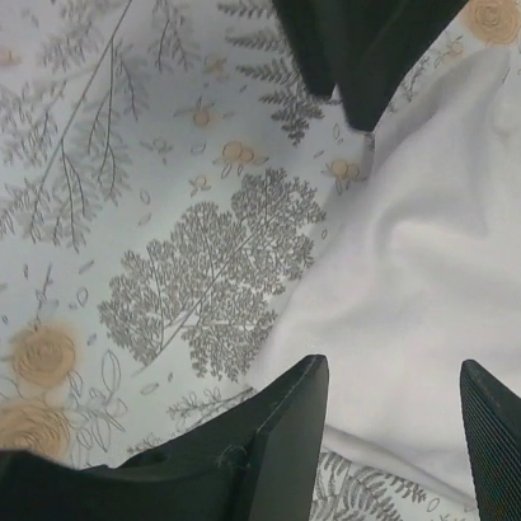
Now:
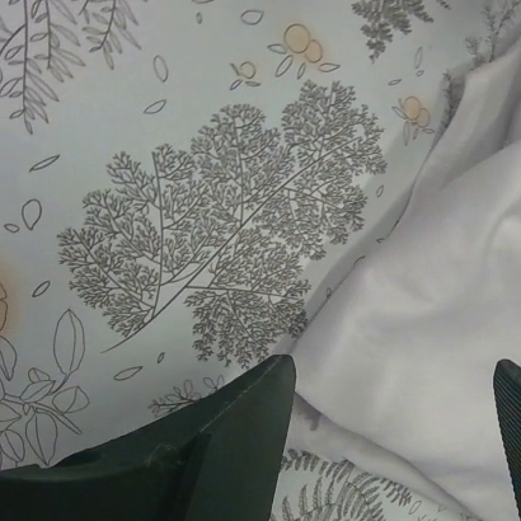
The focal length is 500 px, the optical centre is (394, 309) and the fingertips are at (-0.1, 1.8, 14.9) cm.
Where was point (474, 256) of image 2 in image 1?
[369, 257]
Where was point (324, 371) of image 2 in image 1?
[266, 373]
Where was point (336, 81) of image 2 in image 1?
[268, 168]
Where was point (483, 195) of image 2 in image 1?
[366, 209]
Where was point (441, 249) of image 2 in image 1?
[343, 259]
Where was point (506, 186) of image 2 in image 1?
[381, 197]
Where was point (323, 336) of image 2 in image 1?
[271, 344]
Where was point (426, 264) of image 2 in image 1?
[335, 274]
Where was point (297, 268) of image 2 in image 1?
[263, 303]
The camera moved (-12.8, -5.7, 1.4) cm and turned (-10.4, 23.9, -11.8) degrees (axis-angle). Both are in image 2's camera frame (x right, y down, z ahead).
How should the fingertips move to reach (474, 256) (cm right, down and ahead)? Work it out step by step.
In image 1: (369, 257)
Lens distortion: small
Corrected for the turn = (369, 257) rotated by (10.4, -23.9, 11.8) degrees = (161, 121)
Shift in x = 161 - 474 = -313 px
Pixels from centre = 161 - 394 = -233 px
Depth = (focal length * move right - pixels from centre * move ahead) / shift = (500 * (-12.8) - (-233) * 1.4) / (-313) = (-6400 - (-326.2)) / (-313) = -6073.8 / (-313) = 19.4 cm
Right of the camera = (x - centre x) * depth / focal length = (474 - 394) * 19.4 / 500 = 3.1 cm
Down from the camera = (y - centre y) * depth / focal length = (256 - 309) * 19.4 / 500 = -2.1 cm
Offset = (right, down, depth) - fingertips = (3.1, -2.1, 19.4) - (-0.1, 1.8, 14.9) = (3.2, -3.9, 4.5) cm
Would closing now pinch that exact spot? no
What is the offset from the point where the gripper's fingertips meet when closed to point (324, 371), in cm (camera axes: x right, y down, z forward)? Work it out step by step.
In image 1: (266, 373)
Lens distortion: small
Corrected for the turn = (266, 373) rotated by (10.4, -23.9, 11.8) degrees = (-2, 226)
Shift in x = -2 - 324 = -326 px
Pixels from centre = -2 - 394 = -396 px
Depth = (focal length * move right - pixels from centre * move ahead) / shift = (500 * (-12.8) - (-396) * 1.4) / (-326) = (-6400 - (-554.4)) / (-326) = -5845.6 / (-326) = 17.9 cm
Right of the camera = (x - centre x) * depth / focal length = (324 - 394) * 17.9 / 500 = -2.5 cm
Down from the camera = (y - centre y) * depth / focal length = (371 - 309) * 17.9 / 500 = 2.2 cm
Offset = (right, down, depth) - fingertips = (-2.5, 2.2, 17.9) - (-0.1, 1.8, 14.9) = (-2.4, 0.4, 3.0) cm
Would closing now pinch that exact spot? no
